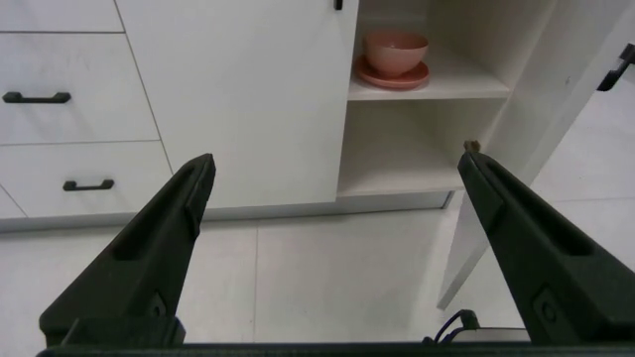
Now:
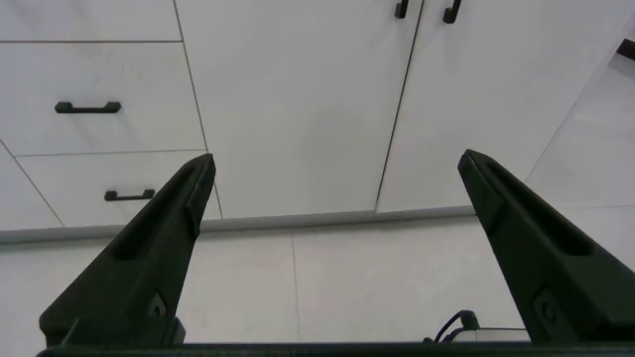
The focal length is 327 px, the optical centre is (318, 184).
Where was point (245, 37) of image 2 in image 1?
[186, 28]
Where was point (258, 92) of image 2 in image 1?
[205, 83]
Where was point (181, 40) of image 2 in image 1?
[123, 31]
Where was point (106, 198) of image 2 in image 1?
[65, 189]
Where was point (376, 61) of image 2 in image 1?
[320, 53]
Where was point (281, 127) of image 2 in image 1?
[232, 118]
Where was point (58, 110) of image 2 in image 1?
[6, 100]
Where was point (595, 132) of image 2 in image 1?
[572, 128]
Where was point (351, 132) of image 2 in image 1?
[303, 123]
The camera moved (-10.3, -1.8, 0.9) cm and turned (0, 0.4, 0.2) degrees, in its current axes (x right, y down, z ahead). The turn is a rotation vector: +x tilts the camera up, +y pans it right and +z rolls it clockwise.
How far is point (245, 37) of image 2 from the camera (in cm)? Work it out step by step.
Same point in image 1: (186, 28)
Lens distortion: small
Corrected for the turn = (186, 28) rotated by (0, -0.4, -0.2) degrees = (183, 28)
Disparity in x = 183 − 245 = -62 px
Pixels from centre = 183 − 318 = -135 px
Depth = (focal length × move right − pixels from centre × move ahead) ÷ disparity = (327 × (-10.3) − (-135) × 0.9) ÷ (-62) = (-3368.1 − (-121.5)) ÷ (-62) = -3246.6 ÷ (-62) = 52.4 cm
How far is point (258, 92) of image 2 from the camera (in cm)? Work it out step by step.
Same point in image 1: (205, 83)
Lens distortion: small
Corrected for the turn = (205, 83) rotated by (0, -0.4, -0.2) degrees = (202, 83)
Disparity in x = 202 − 258 = -56 px
Pixels from centre = 202 − 318 = -116 px
Depth = (focal length × move right − pixels from centre × move ahead) ÷ disparity = (327 × (-10.3) − (-116) × 0.9) ÷ (-56) = (-3368.1 − (-104.4)) ÷ (-56) = -3263.7 ÷ (-56) = 58.3 cm
